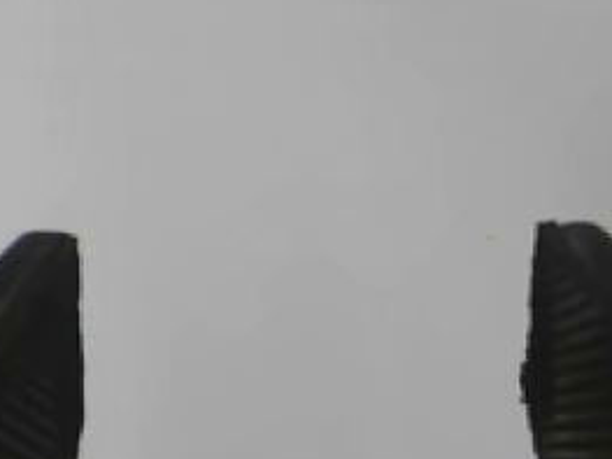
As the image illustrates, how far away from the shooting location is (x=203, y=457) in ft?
1.158

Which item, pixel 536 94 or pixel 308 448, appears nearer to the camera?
pixel 308 448

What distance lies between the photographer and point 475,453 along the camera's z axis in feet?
1.181

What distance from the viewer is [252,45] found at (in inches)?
17.01

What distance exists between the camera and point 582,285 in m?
0.103

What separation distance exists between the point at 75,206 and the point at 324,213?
85 mm

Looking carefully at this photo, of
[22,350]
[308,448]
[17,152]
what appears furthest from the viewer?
[17,152]

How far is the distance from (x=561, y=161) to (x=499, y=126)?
0.026 meters

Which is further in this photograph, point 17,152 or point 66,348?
point 17,152

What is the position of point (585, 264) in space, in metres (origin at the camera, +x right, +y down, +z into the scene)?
(0.026, 0.003, 0.107)

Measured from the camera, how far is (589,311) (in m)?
0.101

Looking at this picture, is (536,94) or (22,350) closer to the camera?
(22,350)

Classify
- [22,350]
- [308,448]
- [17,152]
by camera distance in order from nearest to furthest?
[22,350]
[308,448]
[17,152]

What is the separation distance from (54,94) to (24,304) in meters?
0.325

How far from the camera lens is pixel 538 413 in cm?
12.1

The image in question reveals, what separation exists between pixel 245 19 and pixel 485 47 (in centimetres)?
9.4

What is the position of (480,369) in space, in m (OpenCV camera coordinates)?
(0.056, 0.044, 0.373)

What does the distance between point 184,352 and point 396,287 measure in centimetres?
7.3

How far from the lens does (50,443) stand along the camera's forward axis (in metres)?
0.110

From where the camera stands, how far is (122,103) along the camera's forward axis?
41.4 centimetres

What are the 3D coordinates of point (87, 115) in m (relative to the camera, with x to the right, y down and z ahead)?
(-0.079, -0.041, 0.411)

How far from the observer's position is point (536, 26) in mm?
447

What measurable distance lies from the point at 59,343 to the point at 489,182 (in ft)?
1.022
